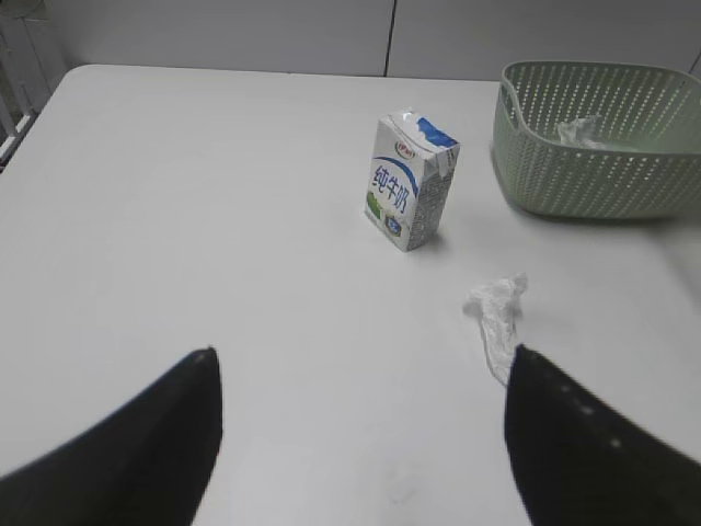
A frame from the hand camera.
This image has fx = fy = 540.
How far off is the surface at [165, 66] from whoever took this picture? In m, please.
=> Maybe 0.708 metres.
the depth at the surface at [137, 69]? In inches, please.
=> Maybe 26.7 inches.
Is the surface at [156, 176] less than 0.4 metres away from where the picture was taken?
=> No.
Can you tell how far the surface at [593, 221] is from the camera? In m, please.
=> The surface at [593, 221] sits about 0.538 metres away.
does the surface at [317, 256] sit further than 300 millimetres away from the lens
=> Yes.
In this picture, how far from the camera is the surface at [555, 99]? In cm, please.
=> Roughly 59.1 centimetres.
